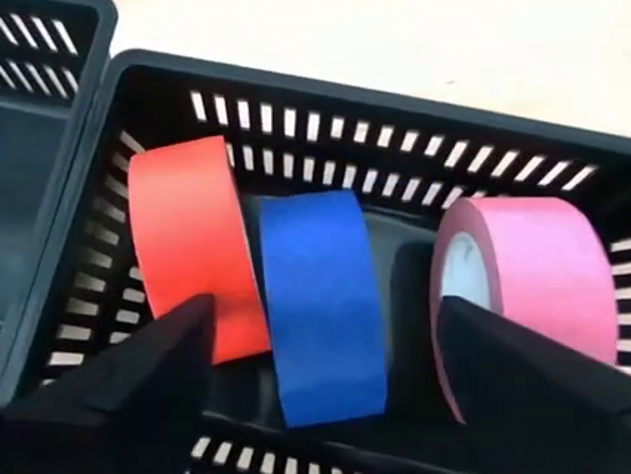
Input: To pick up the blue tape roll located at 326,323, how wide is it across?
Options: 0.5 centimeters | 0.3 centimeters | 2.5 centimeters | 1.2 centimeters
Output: 2.5 centimeters
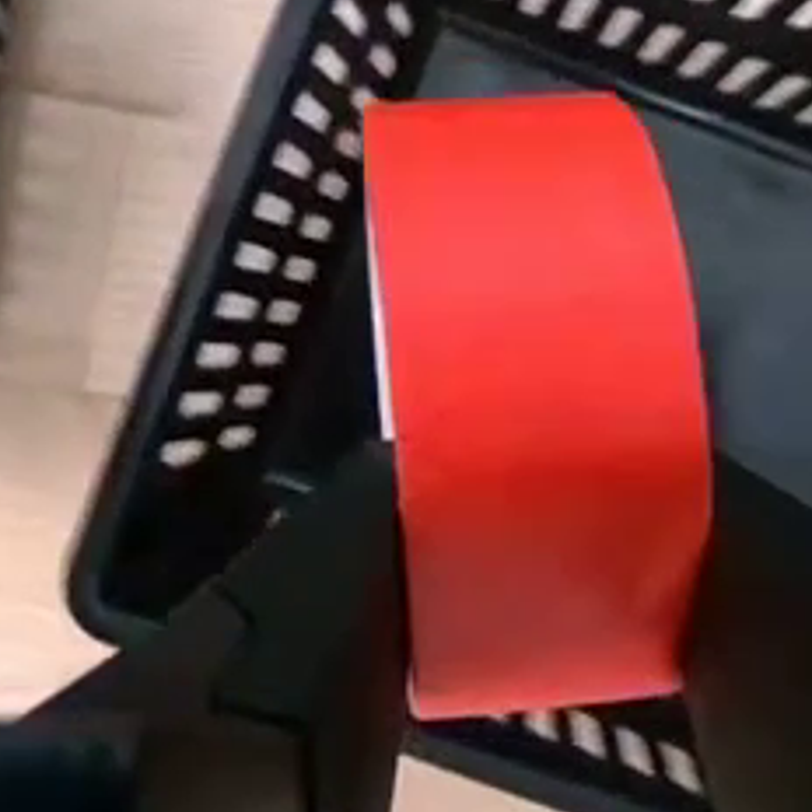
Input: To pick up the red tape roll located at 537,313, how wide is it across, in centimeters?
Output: 2.4 centimeters
